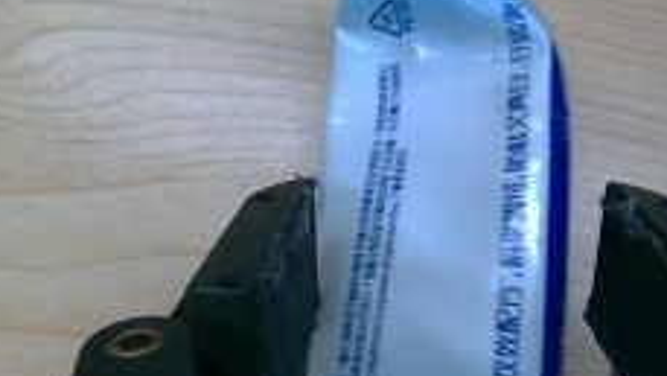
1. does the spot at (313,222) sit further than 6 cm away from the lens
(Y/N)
Y
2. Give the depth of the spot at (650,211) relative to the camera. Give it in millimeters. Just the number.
84
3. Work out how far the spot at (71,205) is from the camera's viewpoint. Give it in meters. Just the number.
0.137
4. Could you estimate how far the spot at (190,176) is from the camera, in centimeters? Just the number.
13.8
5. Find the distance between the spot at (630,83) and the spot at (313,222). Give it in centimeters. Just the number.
9.1
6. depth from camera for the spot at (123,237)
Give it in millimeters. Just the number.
135
